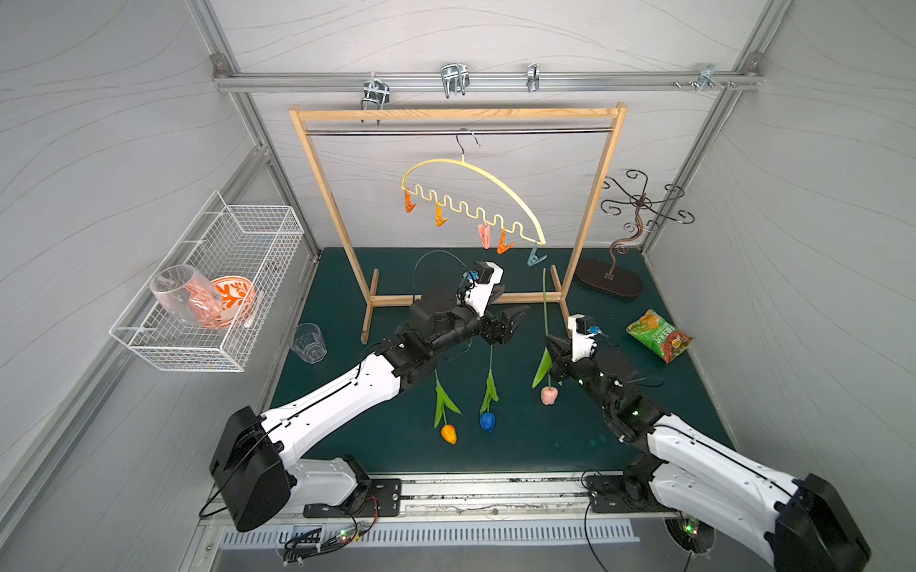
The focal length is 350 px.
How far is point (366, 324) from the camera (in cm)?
101.7
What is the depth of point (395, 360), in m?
0.551
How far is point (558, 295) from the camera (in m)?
1.087
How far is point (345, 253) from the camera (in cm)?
89.0
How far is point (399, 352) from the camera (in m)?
0.556
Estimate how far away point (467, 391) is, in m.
0.903
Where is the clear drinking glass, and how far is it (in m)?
(308, 344), 0.992 m
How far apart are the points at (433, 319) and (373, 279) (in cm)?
64.6
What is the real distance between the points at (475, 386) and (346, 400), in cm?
48.4
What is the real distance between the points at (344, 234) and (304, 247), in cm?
47.8
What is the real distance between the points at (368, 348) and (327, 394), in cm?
10.0
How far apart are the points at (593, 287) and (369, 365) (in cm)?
83.1
